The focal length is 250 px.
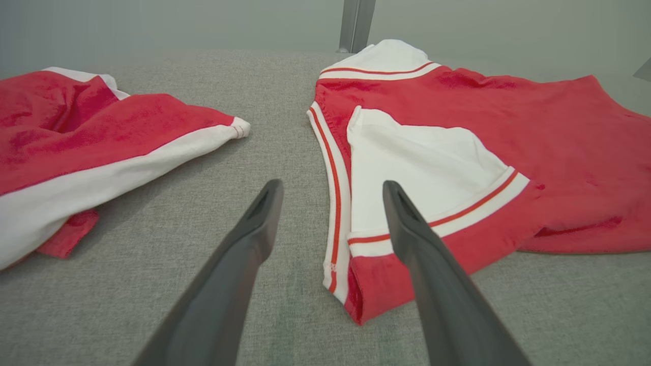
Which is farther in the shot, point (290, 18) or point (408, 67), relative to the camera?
point (290, 18)

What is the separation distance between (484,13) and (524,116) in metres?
0.520

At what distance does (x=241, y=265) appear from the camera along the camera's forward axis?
7.0cm

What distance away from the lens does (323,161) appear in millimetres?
212

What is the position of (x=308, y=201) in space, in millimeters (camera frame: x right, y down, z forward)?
(-12, 20, 188)

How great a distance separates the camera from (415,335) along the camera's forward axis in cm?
14.3

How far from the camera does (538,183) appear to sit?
8.17 inches

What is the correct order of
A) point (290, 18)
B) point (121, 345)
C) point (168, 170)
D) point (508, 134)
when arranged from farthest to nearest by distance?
point (290, 18), point (508, 134), point (168, 170), point (121, 345)

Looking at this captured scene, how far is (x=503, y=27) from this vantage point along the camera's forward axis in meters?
0.639

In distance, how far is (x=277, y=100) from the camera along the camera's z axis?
0.264m

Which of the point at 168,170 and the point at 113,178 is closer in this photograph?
the point at 113,178

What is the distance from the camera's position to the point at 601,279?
6.62 inches

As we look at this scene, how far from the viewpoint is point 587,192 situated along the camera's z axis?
7.92 inches

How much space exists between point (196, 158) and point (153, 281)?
97mm

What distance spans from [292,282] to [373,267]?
51 mm

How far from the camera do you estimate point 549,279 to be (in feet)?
0.546

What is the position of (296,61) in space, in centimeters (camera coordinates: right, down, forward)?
(-3.9, -15.3, 33.5)

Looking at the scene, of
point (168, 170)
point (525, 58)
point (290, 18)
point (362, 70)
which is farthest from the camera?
point (525, 58)

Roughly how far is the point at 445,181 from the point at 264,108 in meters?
0.182

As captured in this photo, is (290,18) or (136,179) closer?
(136,179)

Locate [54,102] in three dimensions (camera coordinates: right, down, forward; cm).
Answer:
(-22.6, -6.0, 19.6)

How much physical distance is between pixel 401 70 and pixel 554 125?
177 millimetres

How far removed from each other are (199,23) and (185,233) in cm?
60.7
